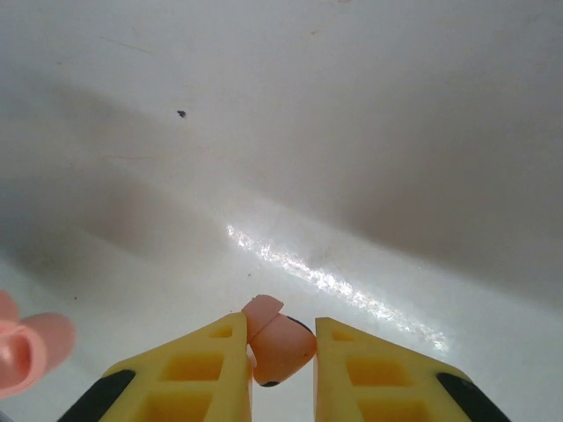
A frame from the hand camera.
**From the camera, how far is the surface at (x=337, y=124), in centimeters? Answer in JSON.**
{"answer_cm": 11.1}

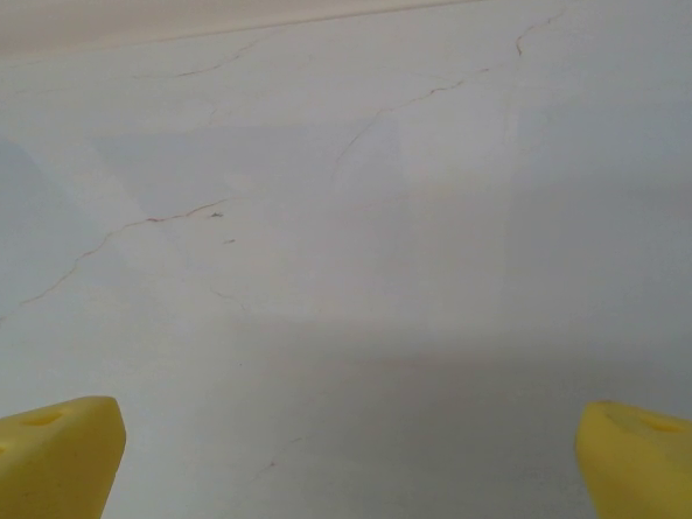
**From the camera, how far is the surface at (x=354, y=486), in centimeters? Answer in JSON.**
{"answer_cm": 15.6}

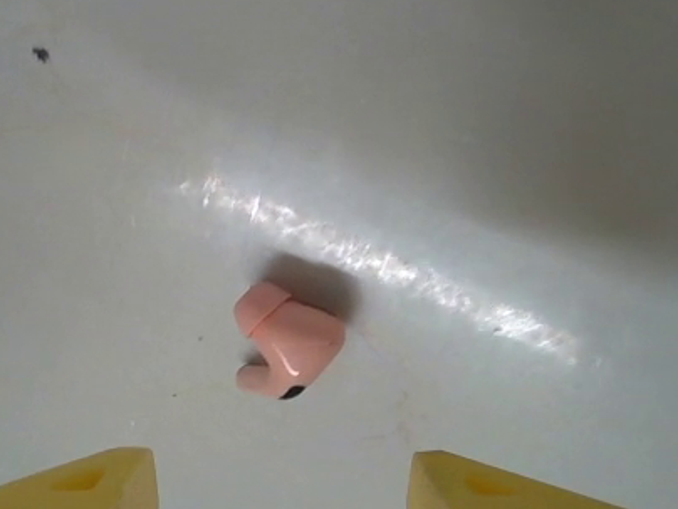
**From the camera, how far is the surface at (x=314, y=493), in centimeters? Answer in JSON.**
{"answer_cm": 16.2}

